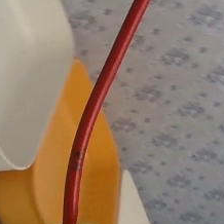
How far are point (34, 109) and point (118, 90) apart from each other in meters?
0.27

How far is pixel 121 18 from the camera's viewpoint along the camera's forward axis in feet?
2.21

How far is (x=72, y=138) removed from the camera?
0.76 m

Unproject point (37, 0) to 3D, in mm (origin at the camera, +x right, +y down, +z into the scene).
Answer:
(-122, -182, 641)

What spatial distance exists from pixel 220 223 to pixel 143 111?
0.35 m

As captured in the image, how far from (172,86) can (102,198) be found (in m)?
0.24

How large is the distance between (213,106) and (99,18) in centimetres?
26.9

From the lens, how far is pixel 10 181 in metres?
0.45

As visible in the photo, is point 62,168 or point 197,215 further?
point 197,215

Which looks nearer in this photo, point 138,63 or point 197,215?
point 138,63

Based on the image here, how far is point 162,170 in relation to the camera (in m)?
0.87

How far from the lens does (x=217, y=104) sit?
765mm

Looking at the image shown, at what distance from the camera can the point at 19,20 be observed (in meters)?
0.64

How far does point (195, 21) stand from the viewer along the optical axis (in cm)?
67.1

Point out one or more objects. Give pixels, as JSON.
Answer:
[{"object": "red cable", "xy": [122, 46]}]

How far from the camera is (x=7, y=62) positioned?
1.902 feet

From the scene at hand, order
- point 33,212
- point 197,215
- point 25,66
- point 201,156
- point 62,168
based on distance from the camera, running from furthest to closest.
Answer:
1. point 197,215
2. point 201,156
3. point 62,168
4. point 25,66
5. point 33,212

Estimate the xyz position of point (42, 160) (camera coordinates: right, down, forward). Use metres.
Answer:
(-0.108, 0.075, 0.618)
